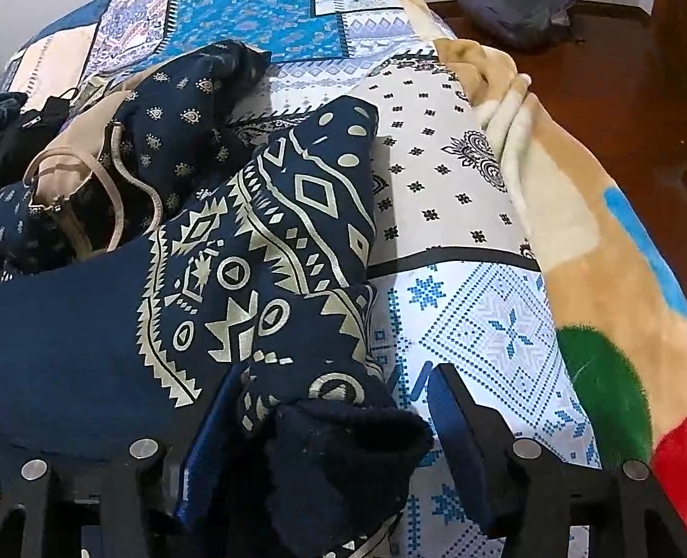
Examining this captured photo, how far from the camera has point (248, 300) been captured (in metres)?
0.132

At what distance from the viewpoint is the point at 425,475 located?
0.355ft

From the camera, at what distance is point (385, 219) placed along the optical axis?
0.541 feet

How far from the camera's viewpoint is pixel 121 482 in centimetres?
6.0

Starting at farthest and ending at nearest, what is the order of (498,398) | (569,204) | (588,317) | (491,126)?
1. (491,126)
2. (569,204)
3. (588,317)
4. (498,398)

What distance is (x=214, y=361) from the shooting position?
12.7 centimetres

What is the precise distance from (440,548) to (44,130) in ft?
1.580

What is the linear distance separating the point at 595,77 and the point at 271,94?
126.9 cm

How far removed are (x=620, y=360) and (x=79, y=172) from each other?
1.001 feet

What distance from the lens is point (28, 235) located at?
0.195m

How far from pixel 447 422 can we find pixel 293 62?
384 millimetres

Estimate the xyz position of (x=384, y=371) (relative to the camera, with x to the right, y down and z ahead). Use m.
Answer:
(0.014, 0.031, 0.130)

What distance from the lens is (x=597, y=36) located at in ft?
3.692

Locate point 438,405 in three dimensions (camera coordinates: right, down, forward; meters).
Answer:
(0.027, 0.036, 0.105)

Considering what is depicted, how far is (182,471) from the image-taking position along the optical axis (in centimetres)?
6.8

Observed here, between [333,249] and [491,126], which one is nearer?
[333,249]

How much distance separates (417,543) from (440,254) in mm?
104

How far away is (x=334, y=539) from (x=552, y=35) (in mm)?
1510

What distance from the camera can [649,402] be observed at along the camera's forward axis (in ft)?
0.394

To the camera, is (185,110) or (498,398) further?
(185,110)

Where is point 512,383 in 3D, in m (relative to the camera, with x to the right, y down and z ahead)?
(0.058, 0.036, 0.123)

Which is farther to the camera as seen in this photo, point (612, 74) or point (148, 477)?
point (612, 74)

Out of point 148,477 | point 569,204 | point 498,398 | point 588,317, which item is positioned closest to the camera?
point 148,477
